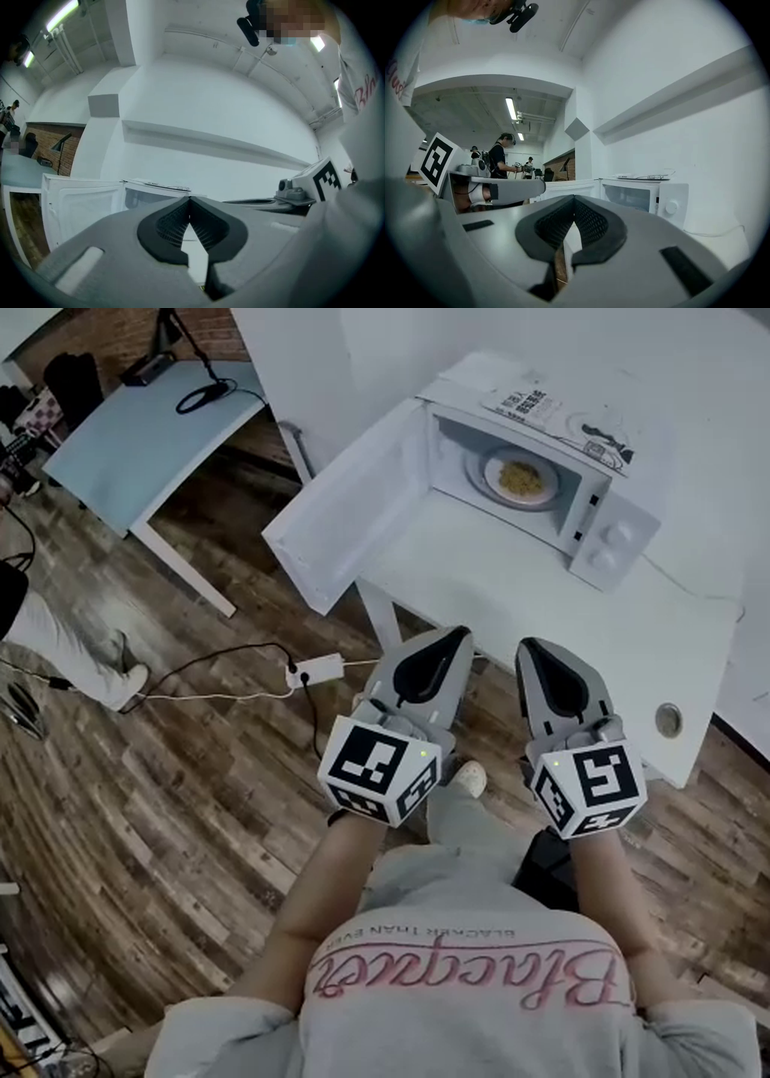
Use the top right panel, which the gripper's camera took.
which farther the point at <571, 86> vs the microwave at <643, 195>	the point at <571, 86>
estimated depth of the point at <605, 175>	942 mm
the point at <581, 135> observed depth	1135 mm
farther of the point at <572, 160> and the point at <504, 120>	the point at <504, 120>
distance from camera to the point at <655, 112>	521 mm
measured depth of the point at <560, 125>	2495 mm
